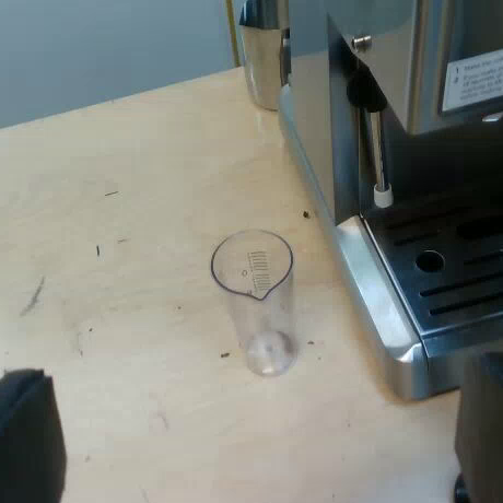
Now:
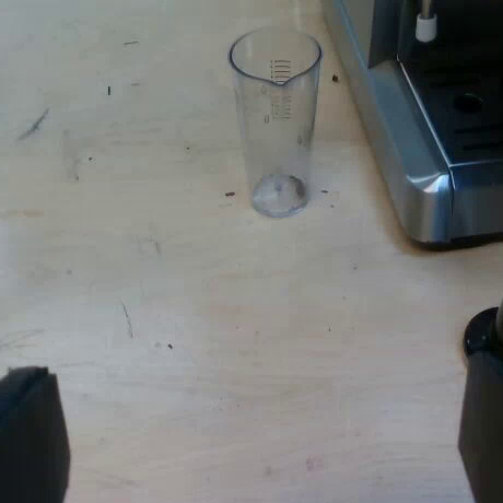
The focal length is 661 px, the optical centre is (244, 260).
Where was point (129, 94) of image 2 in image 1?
[117, 252]
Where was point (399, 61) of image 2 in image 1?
[363, 218]
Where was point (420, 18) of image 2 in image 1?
[376, 189]
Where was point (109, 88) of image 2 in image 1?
[98, 247]
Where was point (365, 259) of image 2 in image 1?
[356, 414]
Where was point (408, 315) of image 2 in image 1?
[401, 472]
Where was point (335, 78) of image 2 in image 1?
[305, 214]
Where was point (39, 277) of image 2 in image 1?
hidden
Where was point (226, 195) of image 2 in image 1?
[221, 356]
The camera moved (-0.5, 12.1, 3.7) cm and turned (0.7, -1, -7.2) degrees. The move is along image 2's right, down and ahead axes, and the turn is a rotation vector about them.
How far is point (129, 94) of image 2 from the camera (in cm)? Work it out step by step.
Same point in image 1: (117, 252)
Lens distortion: small
Without the rotation = (117, 252) rotated by (-0.7, 1, 7.2) degrees = (130, 245)
Shift in y = 245 - 94 = 151 px
Pixels from centre = 245 - 260 = -15 px
Depth = (focal length × move down - pixels from centre × move ahead) / shift = (661 × 12.1 - (-15) × 3.7) / 151 = (7998.1 - (-55.5)) / 151 = 8053.6 / 151 = 53.3 cm
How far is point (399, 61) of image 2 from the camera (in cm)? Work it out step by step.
Same point in image 1: (363, 218)
Lens distortion: small
Without the rotation = (363, 218) rotated by (-0.7, 1, 7.2) degrees = (379, 242)
Shift in y = 242 - 61 = 181 px
Pixels from centre = 242 - 260 = -18 px
Depth = (focal length × move down - pixels from centre × move ahead) / shift = (661 × 12.1 - (-18) × 3.7) / 181 = (7998.1 - (-66.6)) / 181 = 8064.7 / 181 = 44.6 cm
